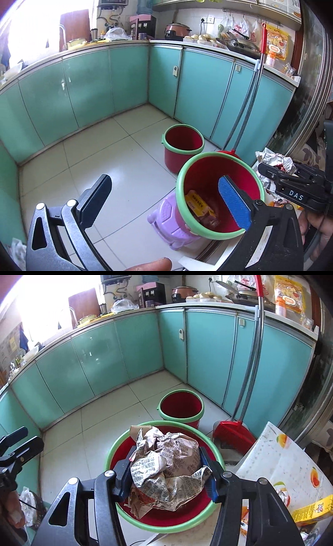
The teal cabinets @ x=100, y=358 vs the crumpled newspaper ball @ x=166, y=467: is the first one nearer the camera?
1) Yes
2) No
2
Estimate how far pixel x=185, y=322 lies from pixel x=158, y=448 in the physical scene.
1) 192.3 cm
2) 49.8 cm
3) 25.4 cm
4) 97.9 cm
4
Quick one: depth of pixel x=85, y=401?
1) 32.5 cm
2) 114.4 cm
3) 17.3 cm
4) 61.0 cm
2
I want to know how far pixel x=102, y=408 is from the camera.
1) 109.7 cm
2) 201.1 cm
1
What distance is pixel x=207, y=342 from the camera at?
1) 70.7 cm
2) 138.6 cm
1
